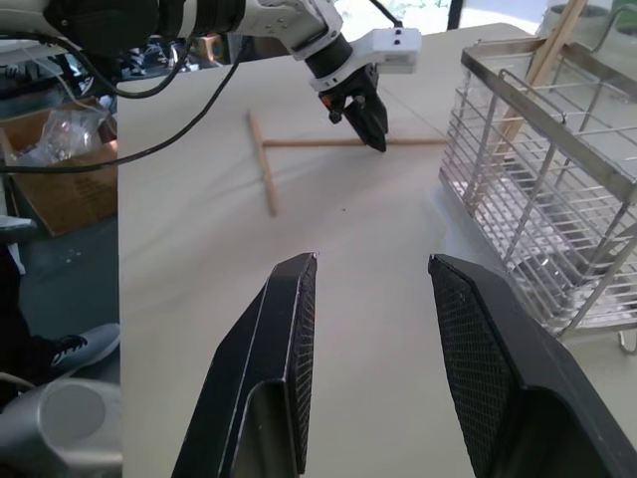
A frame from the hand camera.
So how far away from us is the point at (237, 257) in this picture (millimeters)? approximately 354 mm
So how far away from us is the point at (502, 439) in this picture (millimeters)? approximately 61 mm
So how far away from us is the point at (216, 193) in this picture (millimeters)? approximately 424 mm
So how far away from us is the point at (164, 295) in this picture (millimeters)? approximately 327 mm
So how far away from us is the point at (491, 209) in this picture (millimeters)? approximately 353 mm
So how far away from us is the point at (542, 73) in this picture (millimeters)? approximately 303 mm
